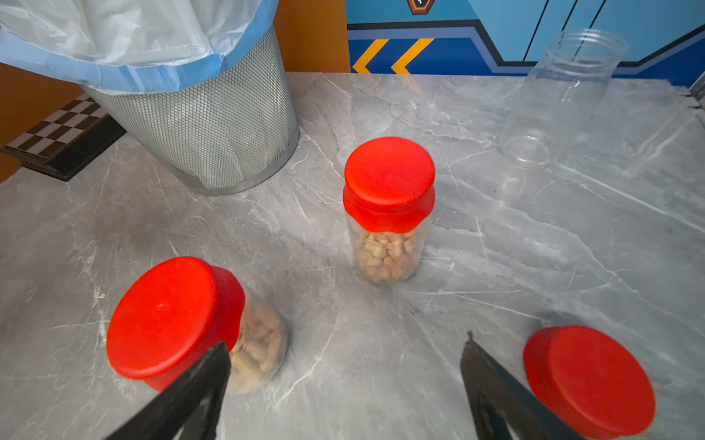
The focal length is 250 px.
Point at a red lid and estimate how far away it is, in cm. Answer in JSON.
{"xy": [390, 168], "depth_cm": 17.6}
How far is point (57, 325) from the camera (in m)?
0.29
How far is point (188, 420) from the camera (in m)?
0.07
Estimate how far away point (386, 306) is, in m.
0.26
